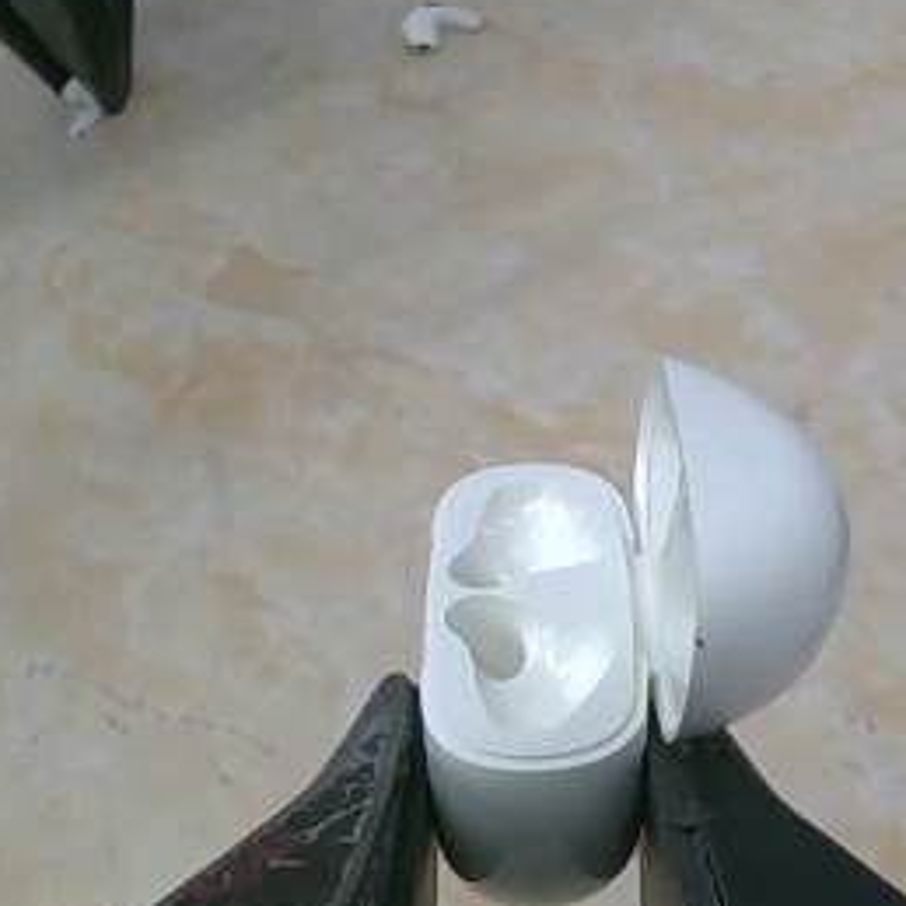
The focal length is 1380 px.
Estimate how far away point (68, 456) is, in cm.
38.2
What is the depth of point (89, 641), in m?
0.340
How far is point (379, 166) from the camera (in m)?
0.472
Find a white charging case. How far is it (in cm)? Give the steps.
Location: (585, 613)
Endpoints: (435, 789), (777, 415)
Size in pixels = √((777 − 435)² + (789 − 415)²) = 507 px
Real size ≈ 4.5 cm
Depth = focal length × real size ÷ size in pixels = 1380 × 4.5 ÷ 507 = 12.2 cm
